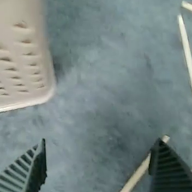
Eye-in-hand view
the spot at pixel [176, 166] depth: 4 inches.
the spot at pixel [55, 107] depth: 9 inches.
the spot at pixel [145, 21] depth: 10 inches.
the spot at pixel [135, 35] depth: 10 inches.
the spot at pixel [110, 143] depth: 9 inches.
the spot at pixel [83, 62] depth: 10 inches.
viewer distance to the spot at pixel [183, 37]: 10 inches.
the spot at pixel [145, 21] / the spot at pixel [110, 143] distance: 5 inches.
